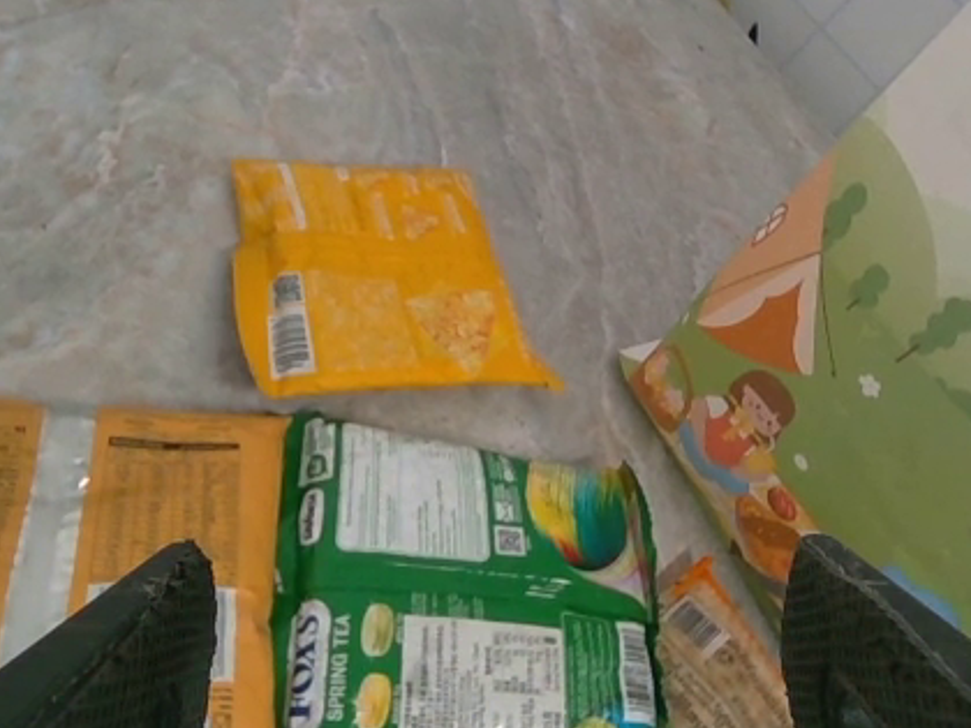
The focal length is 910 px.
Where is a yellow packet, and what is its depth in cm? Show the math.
Location: (368, 283)
Opposite edges: (233, 279), (501, 270)
Size in pixels = √((501 − 233)² + (279 − 270)²) = 268 px
True size ≈ 12.5 cm
Distance = focal length × true size / size in pixels = 910 × 12.5 / 268 = 42.4 cm
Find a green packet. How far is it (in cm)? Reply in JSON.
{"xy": [468, 618], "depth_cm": 32.3}
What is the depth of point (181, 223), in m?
0.406
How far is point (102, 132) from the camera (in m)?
0.416
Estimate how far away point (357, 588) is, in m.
0.320
